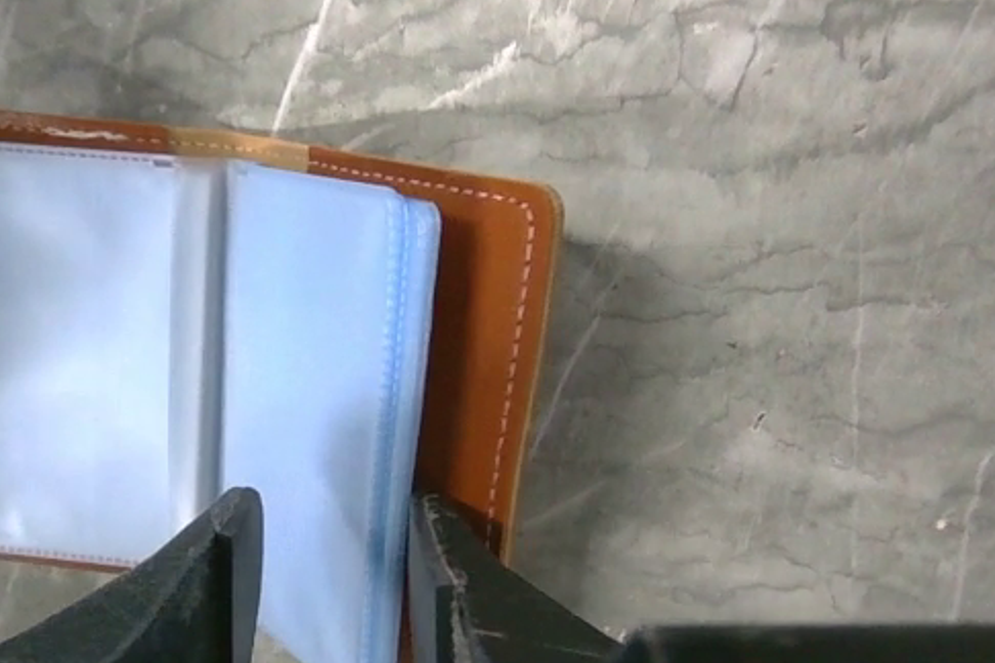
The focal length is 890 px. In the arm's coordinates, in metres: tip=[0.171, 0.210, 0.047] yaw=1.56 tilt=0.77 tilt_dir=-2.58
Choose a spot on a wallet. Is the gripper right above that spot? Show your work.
Wallet: pixel (222, 310)
Where the gripper would land: (354, 501)
Offset right in the picture ≈ -0.040 m
Offset up in the picture ≈ 0.029 m
Picture right, in the arm's axes = (cos(yaw), sin(yaw)) = (cos(1.56), sin(1.56)) = (0.011, 1.000)
Picture up, in the arm's axes = (-sin(yaw), cos(yaw)) = (-1.000, 0.011)
Move = offset right · picture right + offset up · picture up = -0.040 · (0.011, 1.000) + 0.029 · (-1.000, 0.011) = (-0.029, -0.040) m
Goal = tip + move = (0.171, 0.210) + (-0.029, -0.040) = (0.142, 0.170) m
Length of the move = √((-0.029)² + (-0.040)²) = 0.049 m
Lined up (within 0.02 m)? 0.049 ≥ 0.02, so no
